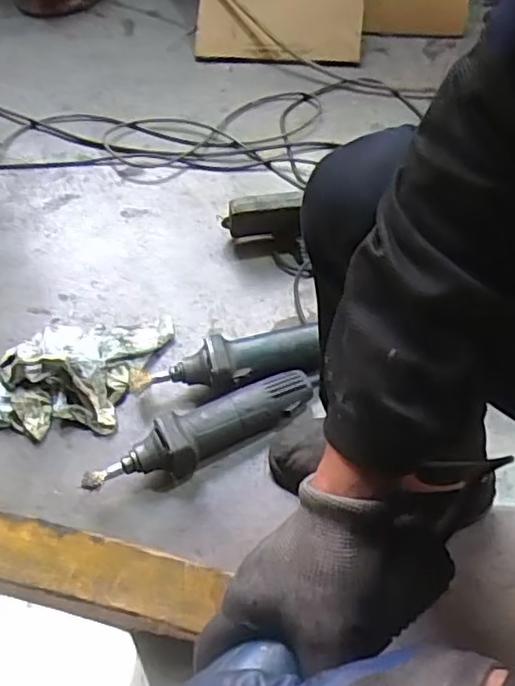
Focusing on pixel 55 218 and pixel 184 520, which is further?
pixel 55 218

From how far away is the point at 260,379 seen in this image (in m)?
0.82

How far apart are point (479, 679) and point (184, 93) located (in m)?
1.18

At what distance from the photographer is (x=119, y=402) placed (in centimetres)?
85.7

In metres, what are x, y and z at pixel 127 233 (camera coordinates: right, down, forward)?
(-0.215, -0.182, 1.052)

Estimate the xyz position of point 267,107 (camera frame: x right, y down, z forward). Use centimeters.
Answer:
(2.0, -46.2, 122.8)

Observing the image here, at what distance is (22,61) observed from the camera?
131.9 centimetres

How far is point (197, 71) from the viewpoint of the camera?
132.3 cm

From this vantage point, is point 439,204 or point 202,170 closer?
point 439,204

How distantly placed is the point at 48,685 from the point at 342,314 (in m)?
0.44

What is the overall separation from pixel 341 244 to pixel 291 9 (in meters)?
1.13

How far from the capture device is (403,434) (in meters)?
0.35

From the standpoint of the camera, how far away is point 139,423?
84.7 cm

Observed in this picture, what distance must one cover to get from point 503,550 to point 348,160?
508mm

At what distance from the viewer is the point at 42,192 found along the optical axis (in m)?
1.12

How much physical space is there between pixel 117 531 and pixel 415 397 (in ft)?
1.69

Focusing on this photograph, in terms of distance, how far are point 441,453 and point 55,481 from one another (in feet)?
1.90

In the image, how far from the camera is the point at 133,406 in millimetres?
856

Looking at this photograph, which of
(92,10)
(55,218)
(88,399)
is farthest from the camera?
(92,10)

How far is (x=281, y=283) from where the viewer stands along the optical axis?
977 millimetres

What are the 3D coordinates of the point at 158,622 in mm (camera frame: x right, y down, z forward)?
(-91, 256, 601)

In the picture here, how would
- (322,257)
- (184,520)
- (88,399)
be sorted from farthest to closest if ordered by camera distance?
1. (88,399)
2. (184,520)
3. (322,257)

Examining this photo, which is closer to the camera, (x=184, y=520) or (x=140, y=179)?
(x=184, y=520)
